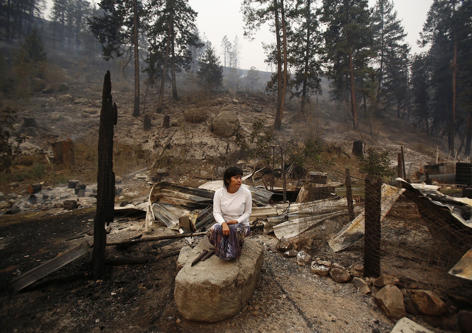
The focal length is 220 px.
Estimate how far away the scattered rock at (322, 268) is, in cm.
346.3
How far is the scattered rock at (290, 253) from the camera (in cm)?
407.8
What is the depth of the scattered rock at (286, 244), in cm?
430.1
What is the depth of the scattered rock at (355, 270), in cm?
332.0
